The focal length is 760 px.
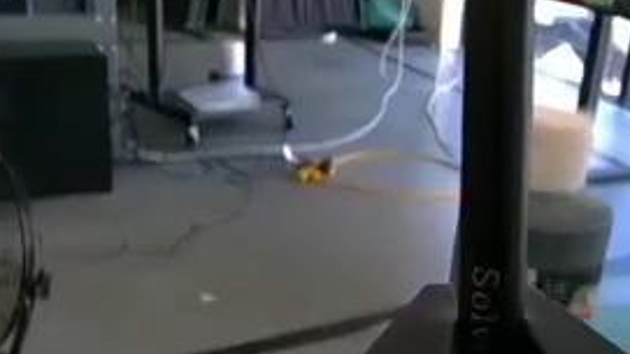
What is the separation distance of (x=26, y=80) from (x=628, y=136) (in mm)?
2765

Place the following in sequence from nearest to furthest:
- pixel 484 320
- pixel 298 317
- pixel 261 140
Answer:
pixel 484 320
pixel 298 317
pixel 261 140

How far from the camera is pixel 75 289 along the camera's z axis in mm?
2052

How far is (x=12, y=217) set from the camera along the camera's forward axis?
160.2 cm

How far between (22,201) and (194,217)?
3.230ft

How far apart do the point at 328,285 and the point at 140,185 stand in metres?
0.926

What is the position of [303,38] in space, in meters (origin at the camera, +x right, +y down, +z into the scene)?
(-0.061, -0.945, 5.218)

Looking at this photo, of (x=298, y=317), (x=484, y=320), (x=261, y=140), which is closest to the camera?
(x=484, y=320)

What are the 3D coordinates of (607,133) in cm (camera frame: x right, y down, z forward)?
(149.8, -21.9, 369.3)

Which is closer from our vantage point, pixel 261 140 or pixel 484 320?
pixel 484 320

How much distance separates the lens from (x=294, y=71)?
4387 millimetres

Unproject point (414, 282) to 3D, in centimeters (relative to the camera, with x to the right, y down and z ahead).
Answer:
(29.8, 31.0, 218.3)

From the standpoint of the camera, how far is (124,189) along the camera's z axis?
2691 mm

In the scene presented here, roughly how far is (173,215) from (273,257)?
0.431 metres

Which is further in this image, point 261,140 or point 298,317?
point 261,140

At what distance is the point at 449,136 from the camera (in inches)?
137.41

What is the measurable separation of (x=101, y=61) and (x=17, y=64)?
9.81 inches

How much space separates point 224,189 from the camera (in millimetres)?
2743

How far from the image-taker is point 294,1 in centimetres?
509.8

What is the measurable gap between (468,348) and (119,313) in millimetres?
1967

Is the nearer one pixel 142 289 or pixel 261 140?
pixel 142 289

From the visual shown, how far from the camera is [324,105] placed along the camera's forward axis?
377.0 centimetres

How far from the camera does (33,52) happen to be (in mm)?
2491
